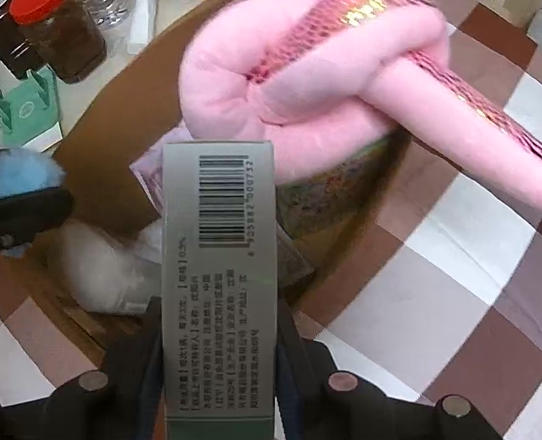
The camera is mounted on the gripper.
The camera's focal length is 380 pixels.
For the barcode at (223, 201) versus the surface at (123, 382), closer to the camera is the surface at (123, 382).
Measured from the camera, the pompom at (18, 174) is 14.8 cm away.
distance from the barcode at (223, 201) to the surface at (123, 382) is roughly 5.6 cm
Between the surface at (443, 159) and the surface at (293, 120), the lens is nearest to the surface at (293, 120).
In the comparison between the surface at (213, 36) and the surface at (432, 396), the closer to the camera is the surface at (213, 36).
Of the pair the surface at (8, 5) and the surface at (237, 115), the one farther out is the surface at (8, 5).
